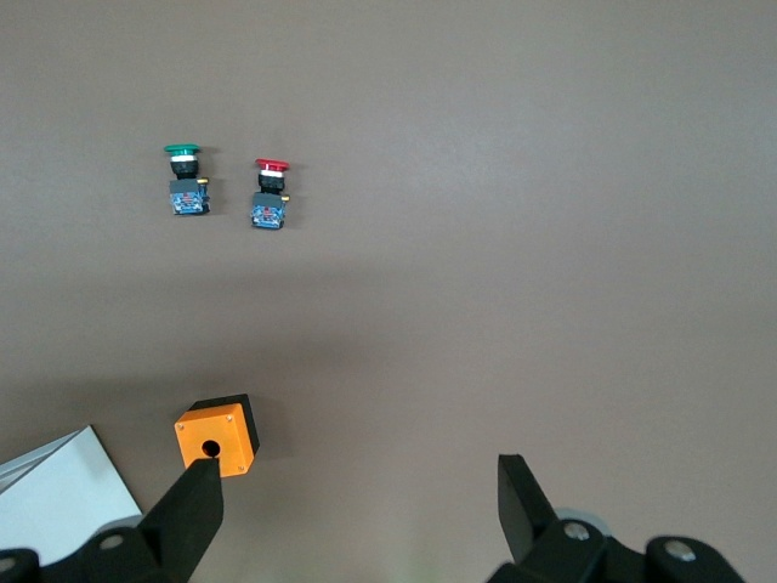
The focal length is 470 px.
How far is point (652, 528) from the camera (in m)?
0.663
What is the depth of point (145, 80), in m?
0.540
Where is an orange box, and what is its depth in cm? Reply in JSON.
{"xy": [216, 428], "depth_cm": 55.4}
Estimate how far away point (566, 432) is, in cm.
63.3
